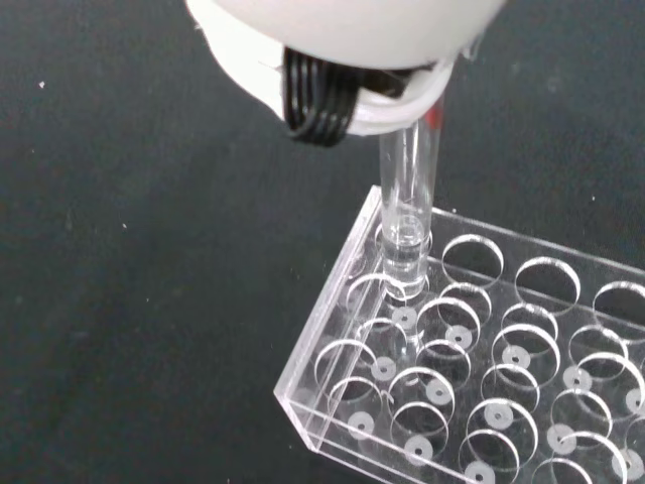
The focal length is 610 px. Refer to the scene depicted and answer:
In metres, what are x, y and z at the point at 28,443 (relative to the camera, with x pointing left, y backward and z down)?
(0.124, -0.260, 0.084)

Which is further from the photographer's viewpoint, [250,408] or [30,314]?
[30,314]

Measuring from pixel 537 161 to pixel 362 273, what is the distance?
0.140 metres

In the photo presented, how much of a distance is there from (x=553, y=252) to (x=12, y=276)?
24.8 centimetres

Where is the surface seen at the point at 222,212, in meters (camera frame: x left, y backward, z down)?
(0.052, -0.309, -0.015)

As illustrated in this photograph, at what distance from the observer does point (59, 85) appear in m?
0.367

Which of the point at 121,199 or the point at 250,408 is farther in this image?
the point at 121,199

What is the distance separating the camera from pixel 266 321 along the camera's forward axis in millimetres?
276

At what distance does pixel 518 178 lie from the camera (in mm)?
300

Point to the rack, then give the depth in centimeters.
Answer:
(473, 384), 24.8 centimeters

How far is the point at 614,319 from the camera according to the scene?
25.7cm

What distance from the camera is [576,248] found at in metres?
0.278

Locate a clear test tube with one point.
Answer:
[406,202]

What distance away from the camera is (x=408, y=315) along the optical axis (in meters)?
0.262

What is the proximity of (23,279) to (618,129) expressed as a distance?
0.301m

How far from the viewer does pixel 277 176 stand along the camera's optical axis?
0.316 metres

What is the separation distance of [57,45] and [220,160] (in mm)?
148

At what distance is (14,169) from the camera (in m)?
0.337

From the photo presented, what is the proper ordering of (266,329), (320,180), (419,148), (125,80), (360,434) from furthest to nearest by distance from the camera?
(125,80)
(320,180)
(266,329)
(360,434)
(419,148)
